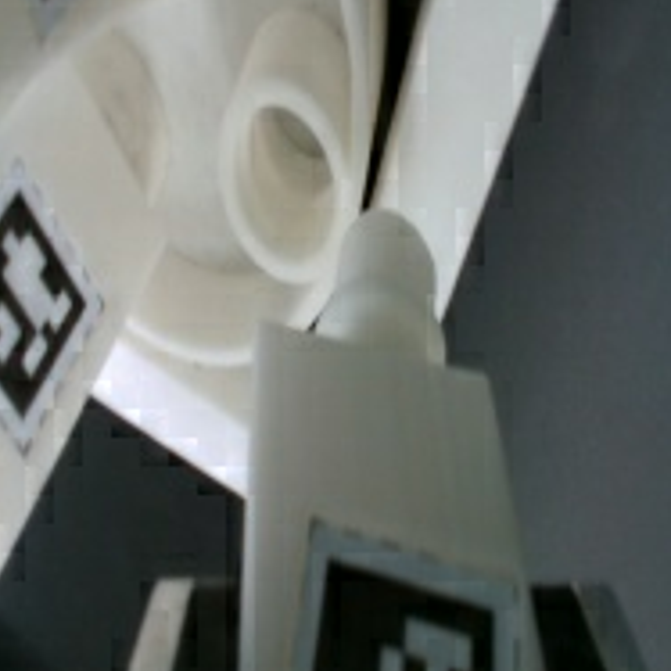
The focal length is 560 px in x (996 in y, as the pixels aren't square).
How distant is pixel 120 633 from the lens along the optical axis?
1.031ft

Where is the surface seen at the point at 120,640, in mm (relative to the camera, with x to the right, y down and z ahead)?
(-119, 95, 318)

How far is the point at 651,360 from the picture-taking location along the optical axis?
0.545 ft

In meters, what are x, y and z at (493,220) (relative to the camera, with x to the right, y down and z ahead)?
(0.045, -0.018, 0.160)

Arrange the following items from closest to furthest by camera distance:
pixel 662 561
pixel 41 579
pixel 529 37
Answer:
pixel 529 37 → pixel 662 561 → pixel 41 579

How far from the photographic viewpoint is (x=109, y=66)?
0.484ft

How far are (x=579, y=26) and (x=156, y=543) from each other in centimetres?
21.8

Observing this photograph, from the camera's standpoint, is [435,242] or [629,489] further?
[629,489]

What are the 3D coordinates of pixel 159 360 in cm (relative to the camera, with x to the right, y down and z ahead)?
(-5.3, 0.4, 17.2)

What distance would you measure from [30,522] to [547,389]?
0.251 m

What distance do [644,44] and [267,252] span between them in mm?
95

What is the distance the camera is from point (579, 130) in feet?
0.474

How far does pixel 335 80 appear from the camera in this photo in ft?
0.440

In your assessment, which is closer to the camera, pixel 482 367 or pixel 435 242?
pixel 435 242

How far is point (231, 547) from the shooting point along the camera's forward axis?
0.254 meters

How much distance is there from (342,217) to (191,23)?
0.052m

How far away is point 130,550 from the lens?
0.907ft

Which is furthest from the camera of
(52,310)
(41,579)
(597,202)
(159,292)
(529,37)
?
(41,579)

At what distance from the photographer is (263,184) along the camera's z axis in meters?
0.149

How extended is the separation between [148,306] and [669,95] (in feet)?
0.467

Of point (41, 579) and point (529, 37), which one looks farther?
point (41, 579)

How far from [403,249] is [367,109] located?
0.119 ft

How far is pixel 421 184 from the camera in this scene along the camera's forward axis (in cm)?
12.7
